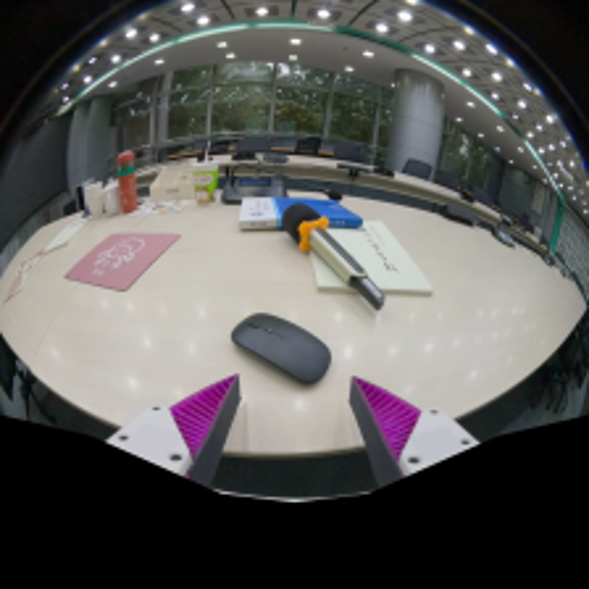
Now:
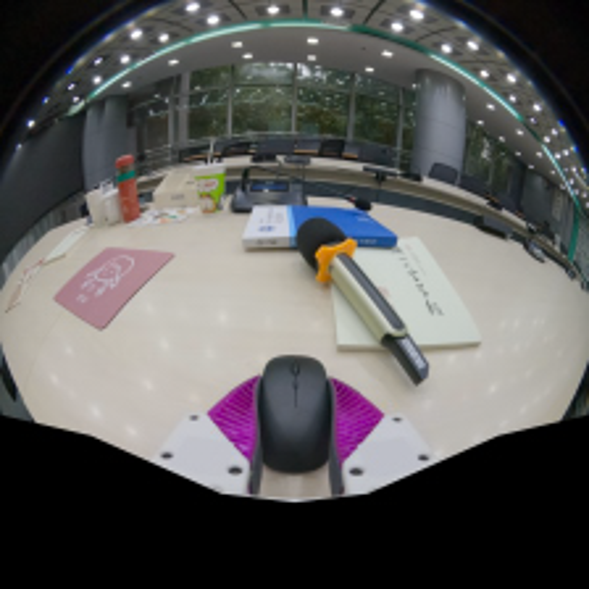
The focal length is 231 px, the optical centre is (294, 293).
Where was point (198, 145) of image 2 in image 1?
[176, 145]
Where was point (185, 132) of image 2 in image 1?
[164, 132]
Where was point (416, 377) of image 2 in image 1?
[375, 303]
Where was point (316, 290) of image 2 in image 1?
[299, 255]
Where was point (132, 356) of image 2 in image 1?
[159, 304]
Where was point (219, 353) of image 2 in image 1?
[231, 296]
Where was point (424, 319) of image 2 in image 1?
[382, 273]
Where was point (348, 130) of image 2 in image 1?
[324, 127]
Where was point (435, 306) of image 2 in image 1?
[391, 266]
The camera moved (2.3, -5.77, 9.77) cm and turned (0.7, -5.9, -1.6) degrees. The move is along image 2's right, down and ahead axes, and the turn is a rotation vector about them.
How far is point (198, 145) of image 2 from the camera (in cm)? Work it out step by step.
Same point in image 1: (176, 145)
Lens distortion: too large to triangulate
Depth ~ 385.3 cm
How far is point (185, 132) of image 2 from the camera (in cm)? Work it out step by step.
Same point in image 1: (164, 132)
Lens distortion: too large to triangulate
Depth ~ 382.9 cm
